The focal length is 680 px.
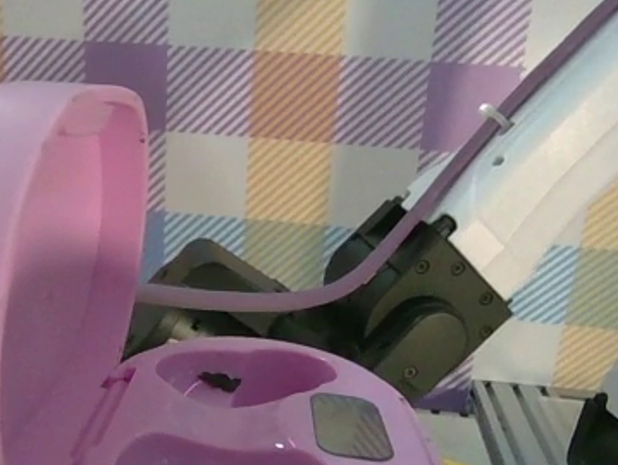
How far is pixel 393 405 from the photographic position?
0.275ft

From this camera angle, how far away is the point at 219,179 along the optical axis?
28.30 inches

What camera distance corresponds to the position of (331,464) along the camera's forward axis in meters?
0.07

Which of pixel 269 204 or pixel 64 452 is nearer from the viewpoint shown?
pixel 64 452

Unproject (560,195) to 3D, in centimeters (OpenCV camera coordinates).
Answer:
(11.4, -1.7, 31.8)

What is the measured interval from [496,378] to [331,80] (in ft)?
1.23

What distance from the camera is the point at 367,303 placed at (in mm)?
303

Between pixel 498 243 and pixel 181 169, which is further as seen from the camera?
pixel 181 169

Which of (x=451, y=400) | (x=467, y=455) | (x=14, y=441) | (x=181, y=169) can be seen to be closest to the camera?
(x=14, y=441)

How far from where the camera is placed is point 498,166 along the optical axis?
31.4 cm

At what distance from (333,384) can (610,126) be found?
27.3cm

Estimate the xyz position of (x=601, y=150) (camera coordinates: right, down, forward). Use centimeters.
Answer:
(13.2, -3.7, 31.8)

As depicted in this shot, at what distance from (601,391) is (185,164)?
45.6cm

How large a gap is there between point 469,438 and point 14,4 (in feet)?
2.06

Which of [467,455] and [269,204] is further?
[269,204]

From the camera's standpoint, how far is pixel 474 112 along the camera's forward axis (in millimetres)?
694

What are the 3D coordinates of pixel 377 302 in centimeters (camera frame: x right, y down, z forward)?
(3.0, 3.1, 30.0)

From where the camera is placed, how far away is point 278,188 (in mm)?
720

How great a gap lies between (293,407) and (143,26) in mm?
663

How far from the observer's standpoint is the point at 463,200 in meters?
0.31

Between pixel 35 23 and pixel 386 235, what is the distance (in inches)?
20.73

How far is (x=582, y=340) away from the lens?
75.3 cm

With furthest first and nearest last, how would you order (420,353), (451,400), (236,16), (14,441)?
(451,400), (236,16), (420,353), (14,441)
